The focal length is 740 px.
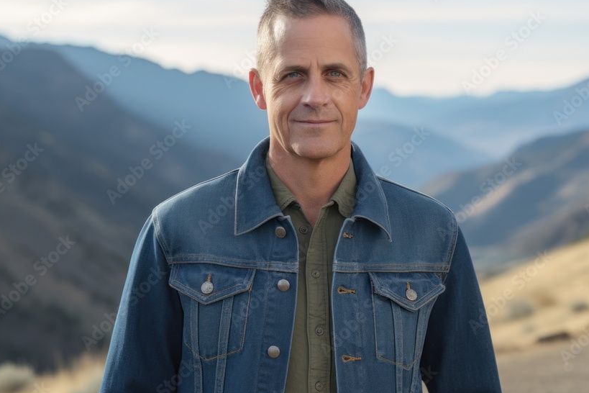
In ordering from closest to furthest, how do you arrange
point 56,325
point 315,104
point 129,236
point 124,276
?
point 315,104
point 56,325
point 124,276
point 129,236

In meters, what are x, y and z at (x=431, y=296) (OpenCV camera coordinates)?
(0.46, 0.34, 2.50)

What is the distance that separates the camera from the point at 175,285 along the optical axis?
7.86ft

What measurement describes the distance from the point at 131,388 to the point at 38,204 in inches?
2304

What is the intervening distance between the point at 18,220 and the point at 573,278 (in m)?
40.3

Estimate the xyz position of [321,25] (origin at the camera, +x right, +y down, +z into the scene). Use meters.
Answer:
(0.09, -0.54, 2.36)

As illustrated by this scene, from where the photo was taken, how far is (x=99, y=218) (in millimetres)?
65989

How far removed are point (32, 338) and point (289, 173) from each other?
3975 centimetres

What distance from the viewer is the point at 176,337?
246cm

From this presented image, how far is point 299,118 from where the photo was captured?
2.36 m

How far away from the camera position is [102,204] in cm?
7815

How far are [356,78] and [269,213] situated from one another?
0.53 m

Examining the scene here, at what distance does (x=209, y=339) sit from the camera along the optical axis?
93.4 inches

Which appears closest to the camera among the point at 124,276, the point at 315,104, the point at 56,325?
the point at 315,104

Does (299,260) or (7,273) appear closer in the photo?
(299,260)

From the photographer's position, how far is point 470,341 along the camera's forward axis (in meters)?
2.58

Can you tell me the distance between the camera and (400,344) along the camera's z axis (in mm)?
2419

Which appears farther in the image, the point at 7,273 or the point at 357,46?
the point at 7,273

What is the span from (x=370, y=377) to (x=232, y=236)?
0.64m

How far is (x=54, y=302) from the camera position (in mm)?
42556

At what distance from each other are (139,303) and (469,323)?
1128mm

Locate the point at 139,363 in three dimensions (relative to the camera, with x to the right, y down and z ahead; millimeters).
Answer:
(-499, 538, 2419)

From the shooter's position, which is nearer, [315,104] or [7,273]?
[315,104]
